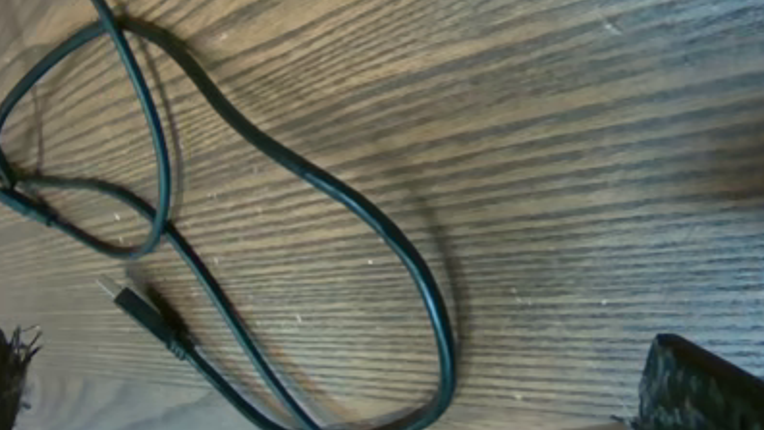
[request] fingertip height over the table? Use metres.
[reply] 0.063m
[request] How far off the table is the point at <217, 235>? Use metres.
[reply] 0.000m
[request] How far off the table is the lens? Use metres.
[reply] 0.122m
